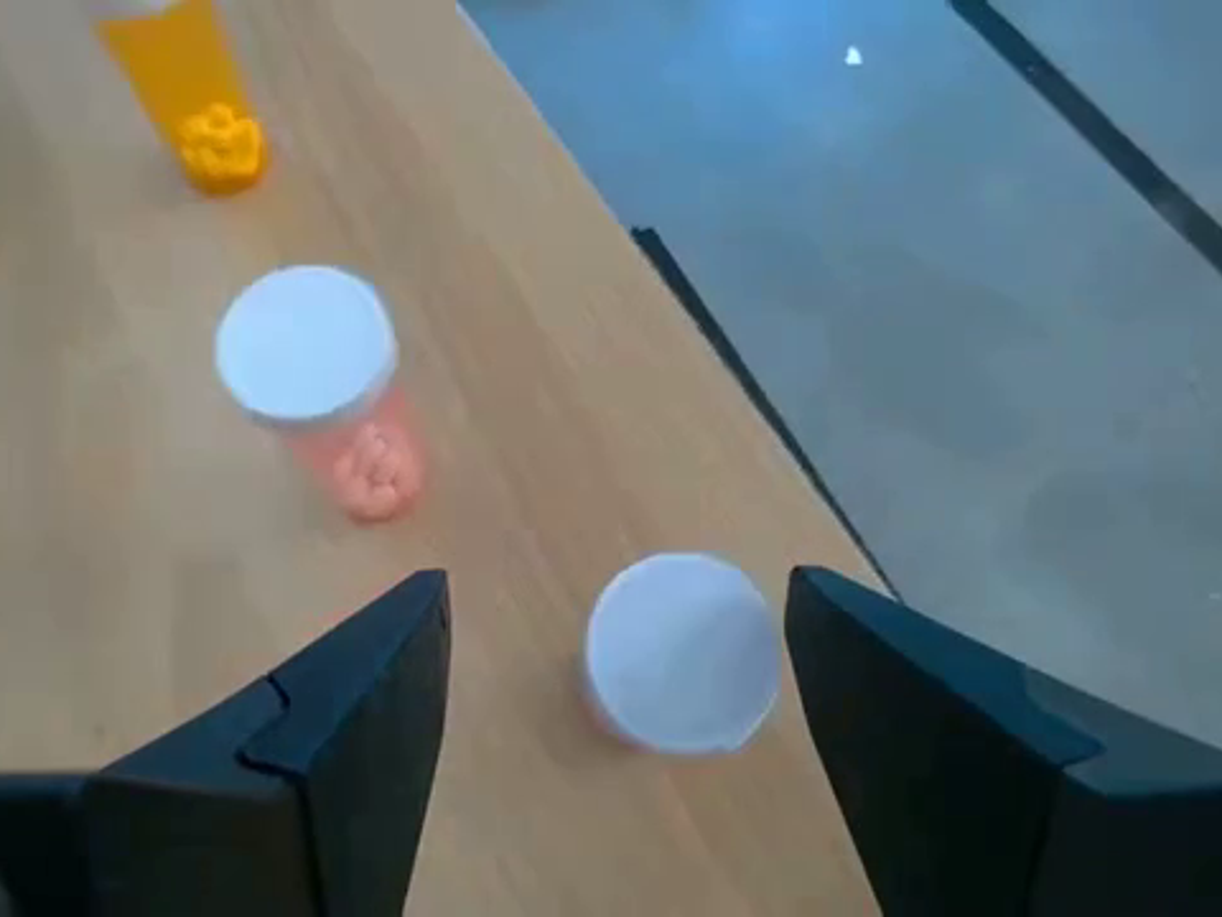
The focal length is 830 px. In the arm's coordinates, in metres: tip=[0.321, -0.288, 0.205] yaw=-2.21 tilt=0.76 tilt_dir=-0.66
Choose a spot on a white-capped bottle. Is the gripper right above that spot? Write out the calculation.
White-capped bottle: at (683, 653)
Where the gripper would land: (632, 603)
Gap right in the image ≈ 0.007 m
Gap up in the image ≈ -0.006 m
Image right, in the arm's axes = (cos(yaw), sin(yaw)) = (cos(-2.21), sin(-2.21)) = (-0.597, -0.803)
Image up, in the arm's axes = (-sin(yaw), cos(yaw)) = (0.803, -0.597)
Move = gap right × image right + gap up × image up = 0.007 × (-0.597, -0.803) + (-0.006) × (0.803, -0.597) = (-0.009, -0.002) m
New position = tip + move = (0.321, -0.288) + (-0.009, -0.002) = (0.312, -0.290) m
Length of the move = √((-0.009)² + (-0.002)²) = 0.009 m
Lined up (within 0.02 m)? 0.009 < 0.02, so yes
